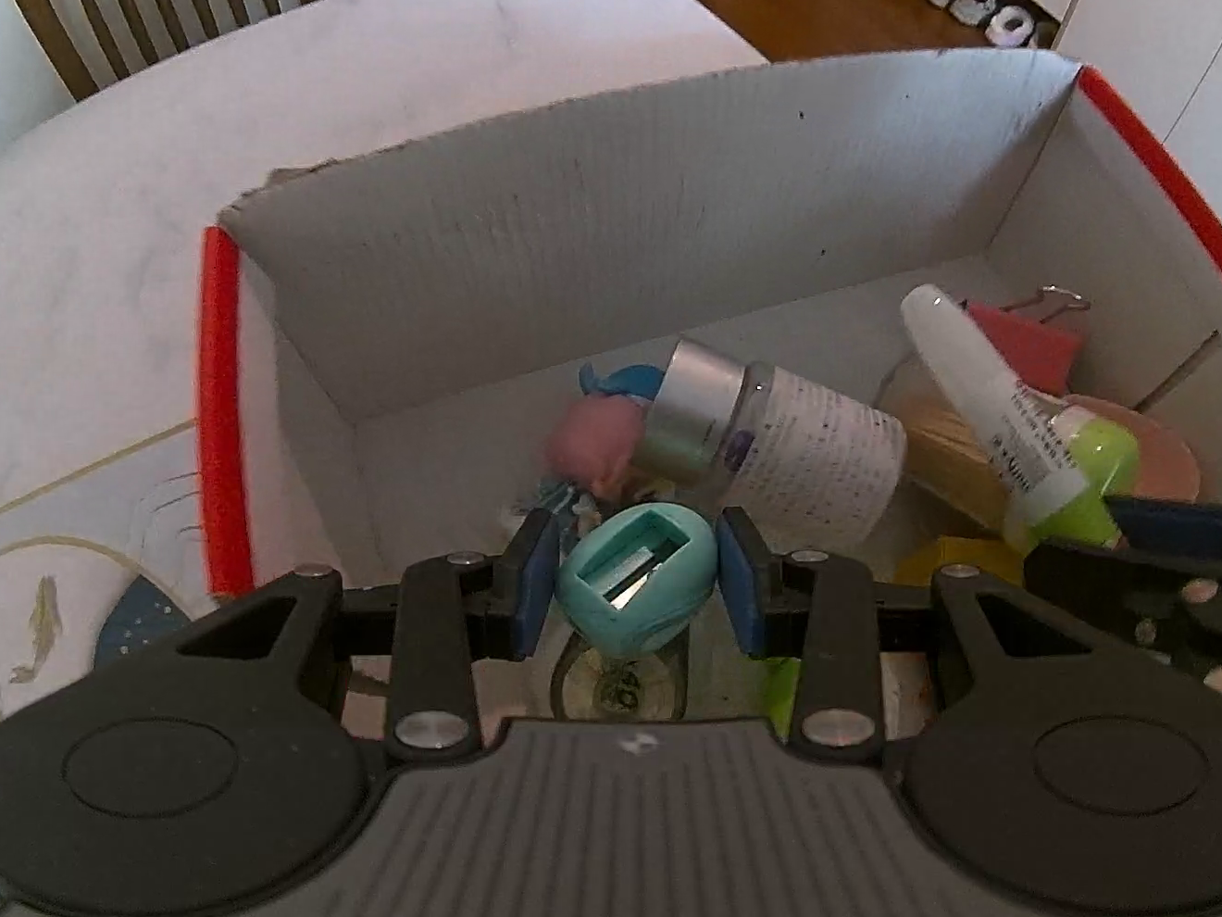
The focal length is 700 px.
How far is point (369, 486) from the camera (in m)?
0.219
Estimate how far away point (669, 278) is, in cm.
22.6
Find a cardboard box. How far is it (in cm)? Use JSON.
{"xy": [404, 313], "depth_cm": 19.4}
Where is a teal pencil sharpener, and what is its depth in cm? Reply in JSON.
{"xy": [635, 581], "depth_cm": 13.3}
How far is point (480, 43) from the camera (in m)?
0.352
